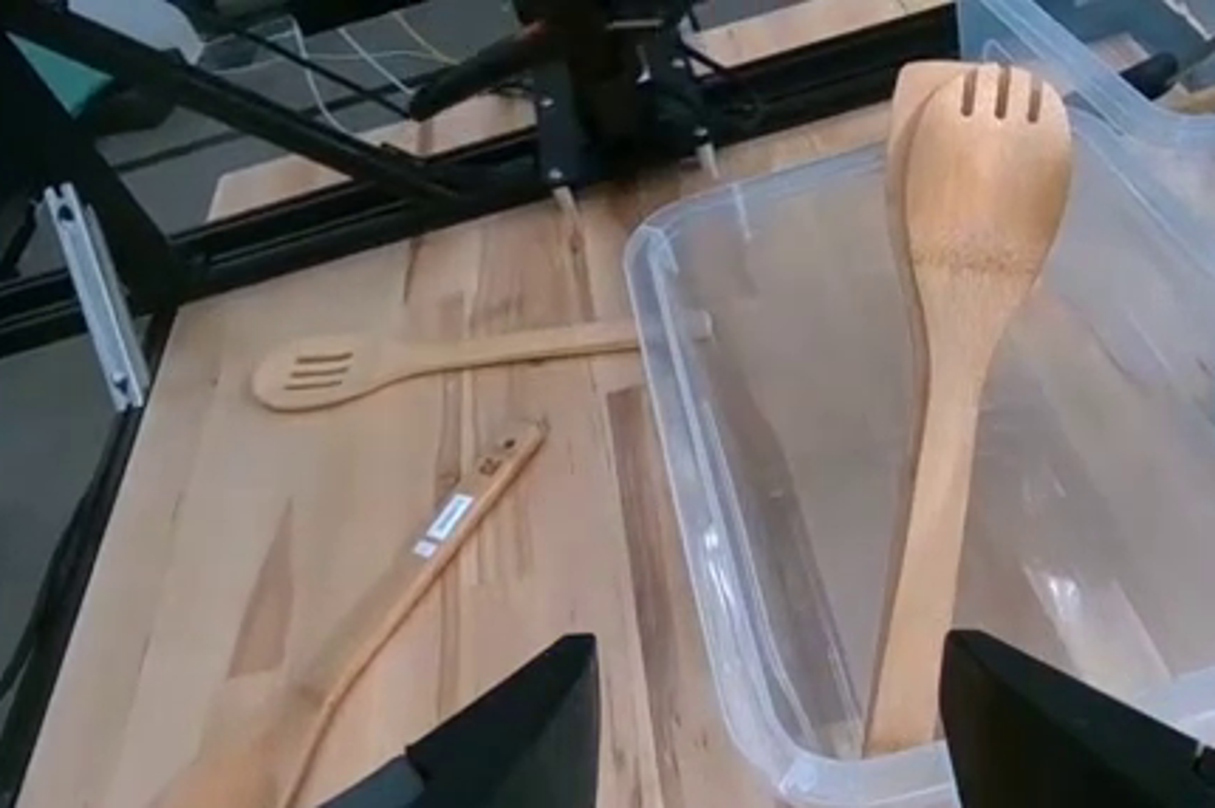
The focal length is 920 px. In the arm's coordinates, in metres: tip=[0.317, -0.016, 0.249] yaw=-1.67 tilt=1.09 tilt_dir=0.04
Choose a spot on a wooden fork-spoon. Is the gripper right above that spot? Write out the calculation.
Wooden fork-spoon: pixel (950, 368)
Spot straight below the gripper: below the picture
Error right in the picture ≈ 0.048 m
Error up in the picture ≈ 0.202 m
Picture right, in the arm's axes = (cos(yaw), sin(yaw)) = (cos(-1.67), sin(-1.67)) = (-0.099, -0.995)
Picture up, in the arm's axes = (-sin(yaw), cos(yaw)) = (0.995, -0.099)
Move = error right · picture right + error up · picture up = 0.048 · (-0.099, -0.995) + 0.202 · (0.995, -0.099) = (0.196, -0.068) m
Goal = tip + move = (0.317, -0.016) + (0.196, -0.068) = (0.513, -0.084) m
Distance to move = √(0.196² + (-0.068)²) = 0.207 m
Lined up (within 0.02 m)? 0.207 ≥ 0.02, so no
